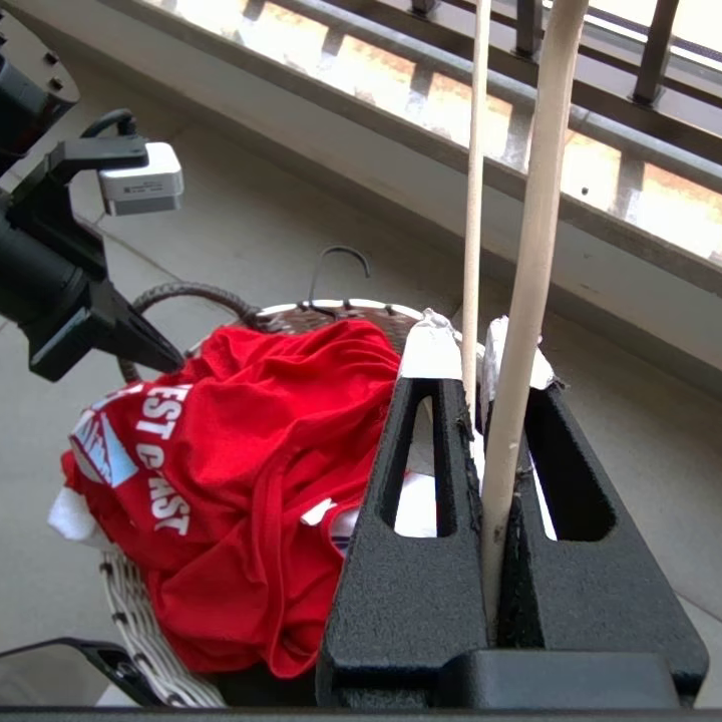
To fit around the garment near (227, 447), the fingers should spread 18.1 cm.
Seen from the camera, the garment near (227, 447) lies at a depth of 43.8 cm.
